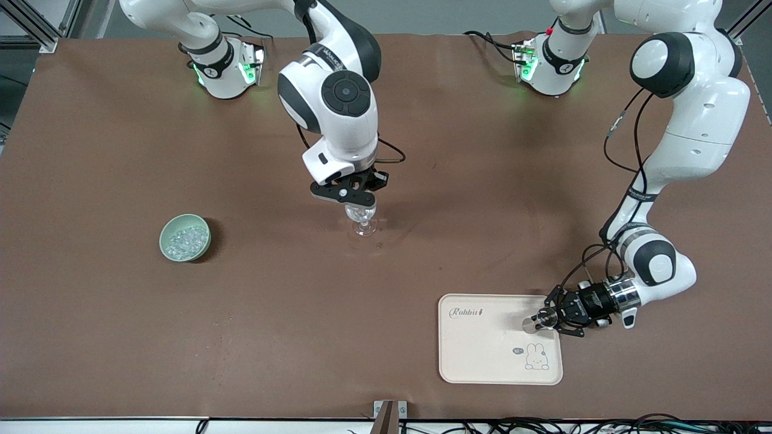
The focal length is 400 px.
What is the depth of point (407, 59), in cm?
132.8
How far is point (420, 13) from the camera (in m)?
2.473
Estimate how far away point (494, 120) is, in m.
1.252
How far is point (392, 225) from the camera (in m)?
1.134
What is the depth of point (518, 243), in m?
1.108
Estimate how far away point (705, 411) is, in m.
0.945
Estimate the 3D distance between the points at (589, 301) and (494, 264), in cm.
25.0
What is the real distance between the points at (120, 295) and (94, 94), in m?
0.699
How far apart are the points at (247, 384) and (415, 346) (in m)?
0.430
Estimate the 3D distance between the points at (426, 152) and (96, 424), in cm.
111.2
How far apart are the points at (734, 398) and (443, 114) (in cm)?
105.0
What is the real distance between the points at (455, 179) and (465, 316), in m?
0.398
